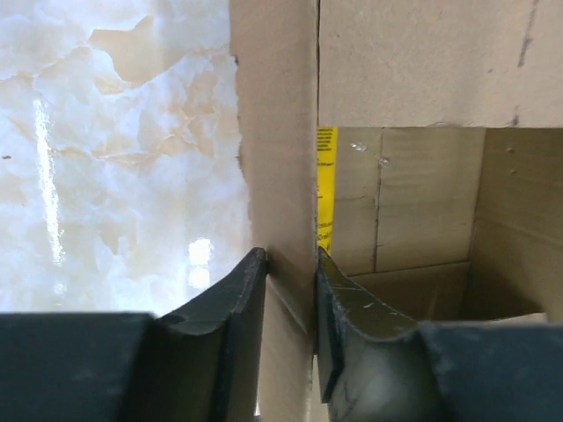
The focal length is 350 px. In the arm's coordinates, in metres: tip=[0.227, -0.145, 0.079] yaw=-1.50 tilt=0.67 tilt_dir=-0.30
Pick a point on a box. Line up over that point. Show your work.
Box: at (450, 197)
Where the gripper would land: (288, 255)
Error right in the picture: about 0.134 m
Error up in the picture: about 0.006 m
Picture right, in the arm's axes = (cos(yaw), sin(yaw)) = (cos(-1.50), sin(-1.50)) = (0.071, -0.997)
Picture up, in the arm's axes = (-sin(yaw), cos(yaw)) = (0.997, 0.071)
Move = error right * picture right + error up * picture up = 0.134 * (0.071, -0.997) + 0.006 * (0.997, 0.071) = (0.015, -0.133) m
New position = tip + move = (0.227, -0.145) + (0.015, -0.133) = (0.242, -0.278) m
Length of the move = sqrt(0.015^2 + (-0.133)^2) = 0.134 m
Lined up before moving (within 0.02 m)? 0.134 >= 0.02, so no
